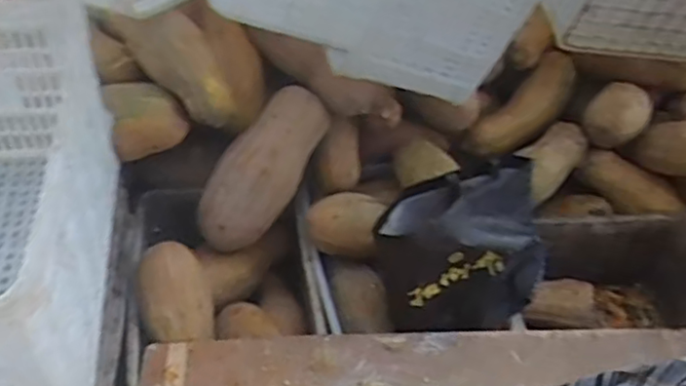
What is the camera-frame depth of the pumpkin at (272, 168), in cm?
130.7
